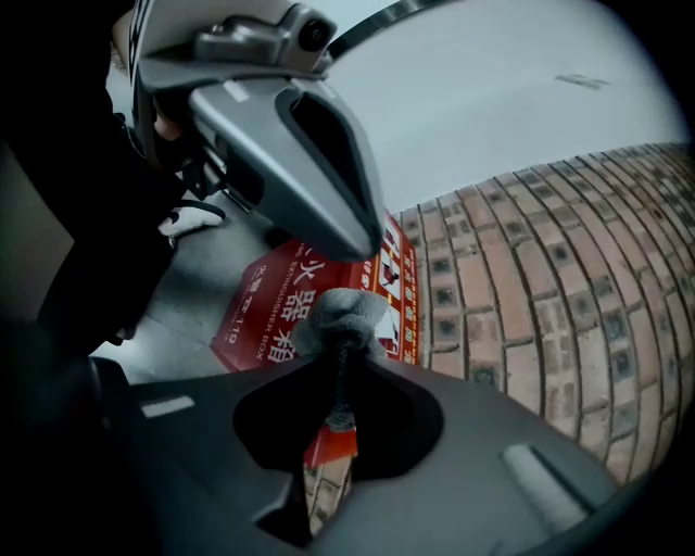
<question>The point at [470, 237] or the bunched grey cloth near [342, 313]: which one is farther away from the camera?</question>
<answer>the point at [470, 237]</answer>
<question>Where along the depth axis is the point at [209, 251], counting from the camera? Use millimeters.</question>
<answer>around 517 mm</answer>
<question>How far is the point at [209, 251] located from the bunched grey cloth near [342, 313]? Use millimeters.</question>
<answer>around 657 mm</answer>
<question>Distance of the point at [299, 270] relative to the point at [229, 230]? Use millimeters.</question>
<answer>around 542 mm</answer>
<question>Which lies at the greater depth: the point at [299, 270] or the point at [212, 263]?</question>
<answer>the point at [212, 263]</answer>
<question>What's the depth of the point at [251, 355] in this frame? Use millimeters.</question>
<answer>around 238 mm</answer>
<question>Order the point at [295, 219] and the point at [229, 230] by distance to the camera: which is closest?</question>
<answer>the point at [295, 219]</answer>
